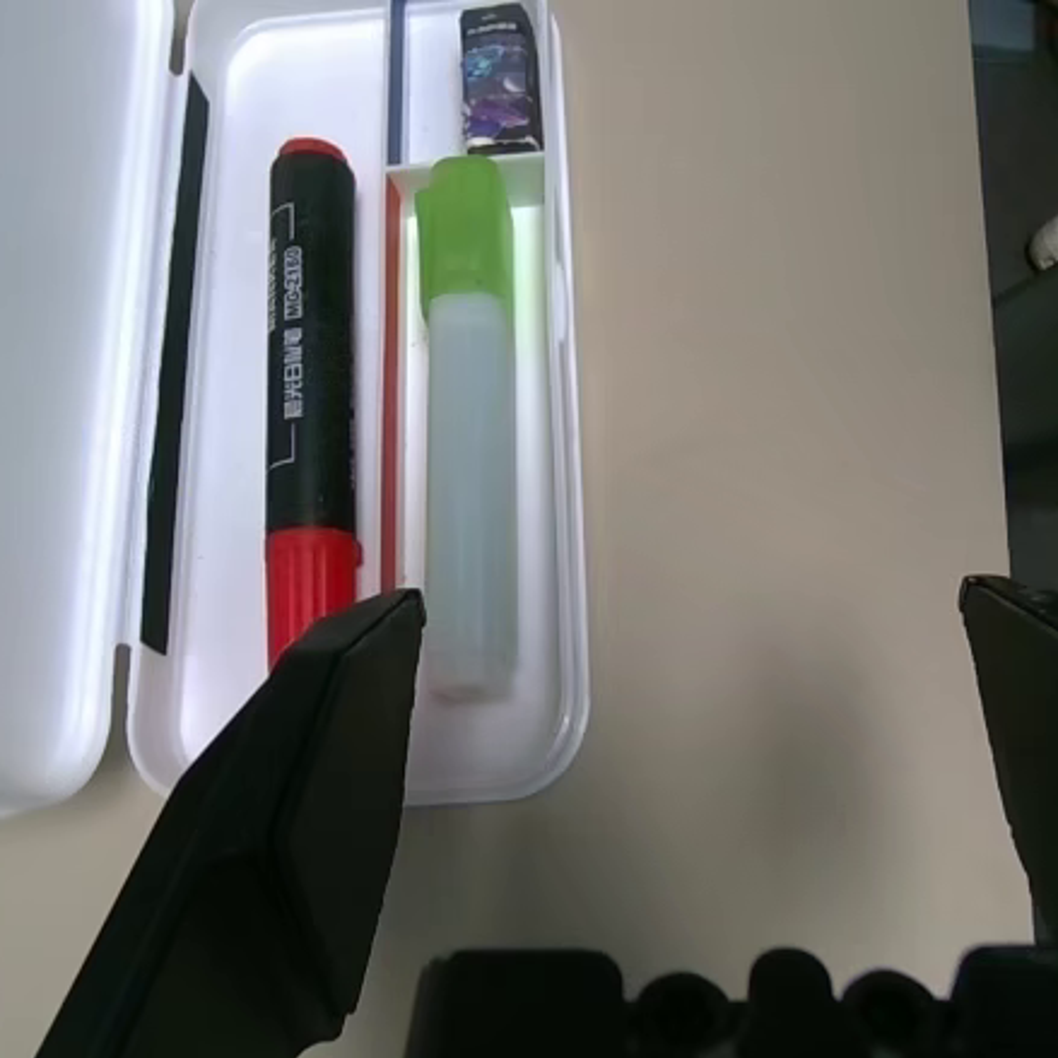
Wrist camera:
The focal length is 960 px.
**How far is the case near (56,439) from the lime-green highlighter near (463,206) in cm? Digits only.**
9.3

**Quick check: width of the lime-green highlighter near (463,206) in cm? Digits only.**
1.8

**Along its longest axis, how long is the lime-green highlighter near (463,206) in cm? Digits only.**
11.5

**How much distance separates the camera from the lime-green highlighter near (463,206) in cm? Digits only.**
20.0

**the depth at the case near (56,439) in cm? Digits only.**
18.1

